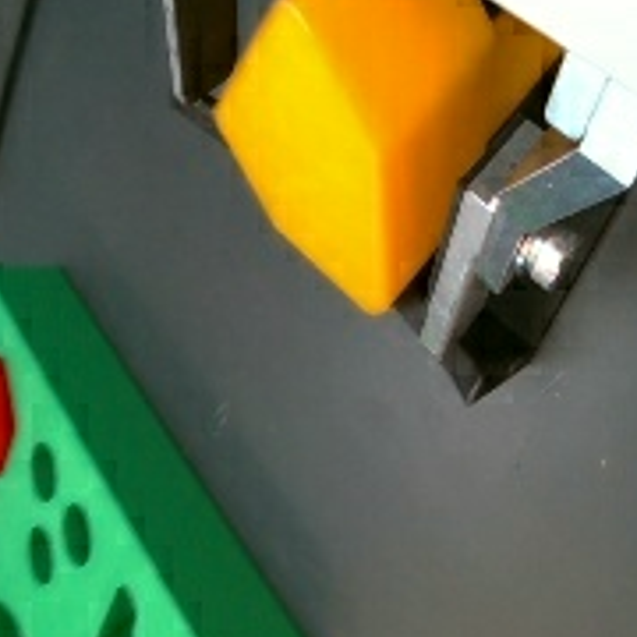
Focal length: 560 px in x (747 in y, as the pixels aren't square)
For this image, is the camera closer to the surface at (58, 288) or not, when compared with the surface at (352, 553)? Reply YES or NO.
NO
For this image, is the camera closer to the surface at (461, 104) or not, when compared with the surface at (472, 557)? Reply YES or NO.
YES
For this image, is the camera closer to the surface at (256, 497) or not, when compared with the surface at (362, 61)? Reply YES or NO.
NO
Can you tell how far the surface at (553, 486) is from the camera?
The surface at (553, 486) sits about 198 millimeters away.
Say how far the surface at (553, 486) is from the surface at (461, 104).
117 millimeters
